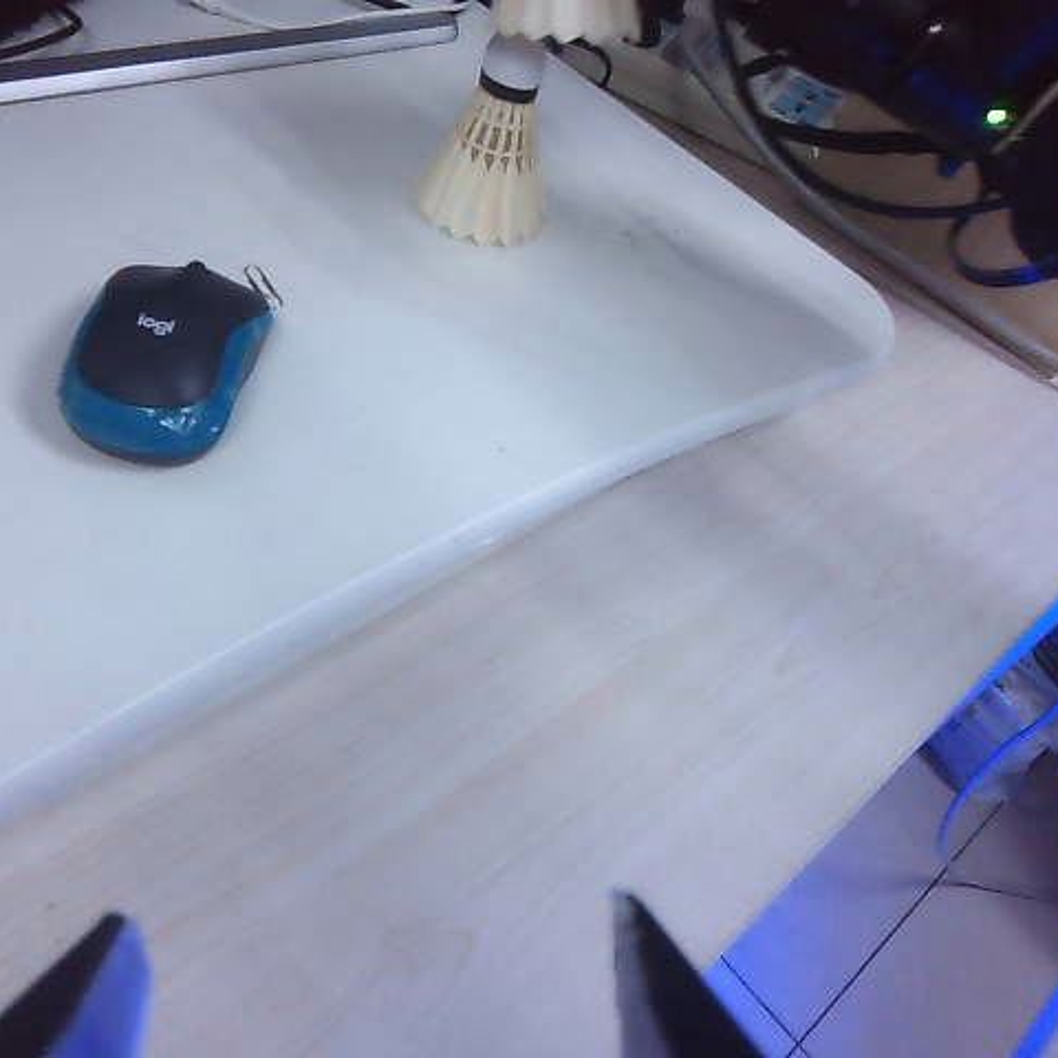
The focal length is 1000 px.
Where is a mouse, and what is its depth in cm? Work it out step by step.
Position in the image: (168, 342)
Opposite edges: (82, 324), (236, 395)
Size in the image = √((236 - 82)² + (395 - 324)²) = 170 px
Actual size ≈ 5.3 cm
Depth = focal length × actual size / size in the image = 1000 × 5.3 / 170 = 31.2 cm
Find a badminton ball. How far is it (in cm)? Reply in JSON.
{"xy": [481, 188], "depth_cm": 44.6}
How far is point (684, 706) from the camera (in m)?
0.39
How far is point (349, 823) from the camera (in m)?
0.33
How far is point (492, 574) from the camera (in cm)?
41.4
